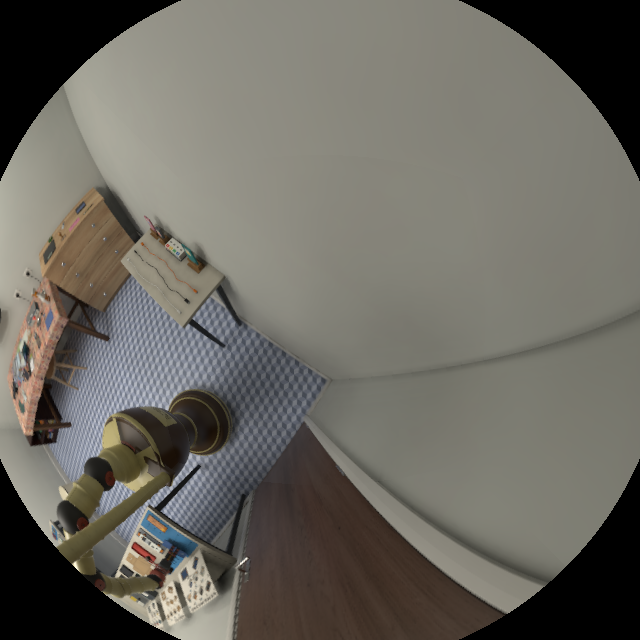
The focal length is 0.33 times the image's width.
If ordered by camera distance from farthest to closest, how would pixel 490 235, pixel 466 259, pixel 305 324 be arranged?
1. pixel 305 324
2. pixel 466 259
3. pixel 490 235

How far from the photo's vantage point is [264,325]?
1365 millimetres

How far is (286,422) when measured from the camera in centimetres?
154.9

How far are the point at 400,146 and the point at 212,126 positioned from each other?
13.24 inches

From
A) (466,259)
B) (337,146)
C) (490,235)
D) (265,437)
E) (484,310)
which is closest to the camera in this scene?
(490,235)

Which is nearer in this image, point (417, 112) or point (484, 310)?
point (417, 112)

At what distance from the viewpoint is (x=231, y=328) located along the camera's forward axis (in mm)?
1678

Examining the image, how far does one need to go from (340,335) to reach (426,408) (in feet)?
1.254

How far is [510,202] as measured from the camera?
0.435 feet

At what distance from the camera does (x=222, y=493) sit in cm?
122.9

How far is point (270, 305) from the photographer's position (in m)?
0.913

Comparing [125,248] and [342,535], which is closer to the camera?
[342,535]

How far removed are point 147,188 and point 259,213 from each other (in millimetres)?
757

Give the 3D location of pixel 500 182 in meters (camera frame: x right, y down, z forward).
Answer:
(0.186, -0.141, 0.125)

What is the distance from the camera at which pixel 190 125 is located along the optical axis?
9.33 inches

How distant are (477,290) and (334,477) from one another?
2.354ft

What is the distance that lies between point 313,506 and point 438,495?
1.703 ft

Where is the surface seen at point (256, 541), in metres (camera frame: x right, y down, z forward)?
(-0.313, 1.090, 0.583)

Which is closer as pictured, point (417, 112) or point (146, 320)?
point (417, 112)

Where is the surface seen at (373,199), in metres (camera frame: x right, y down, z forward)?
(0.073, -0.164, 0.247)

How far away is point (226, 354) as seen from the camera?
1.608 meters

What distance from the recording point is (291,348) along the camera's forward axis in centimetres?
148.9

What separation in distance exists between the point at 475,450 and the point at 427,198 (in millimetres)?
405
